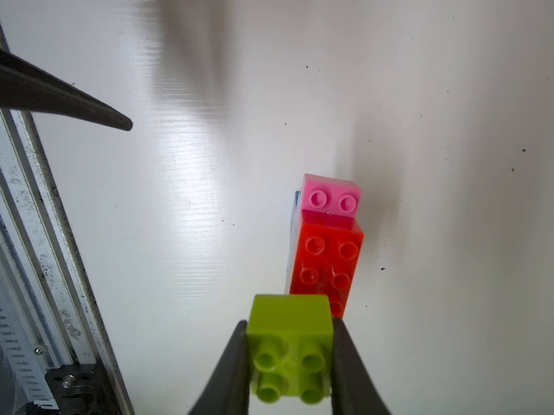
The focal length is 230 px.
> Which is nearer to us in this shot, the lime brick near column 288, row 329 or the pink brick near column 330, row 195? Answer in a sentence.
Comparing the lime brick near column 288, row 329 with the pink brick near column 330, row 195, the nearer to the camera is the lime brick.
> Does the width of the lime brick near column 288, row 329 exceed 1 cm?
yes
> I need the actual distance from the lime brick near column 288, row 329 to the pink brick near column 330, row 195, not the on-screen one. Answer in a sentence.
Measured in 3D, the distance from the lime brick near column 288, row 329 to the pink brick near column 330, row 195 is 6.7 cm.
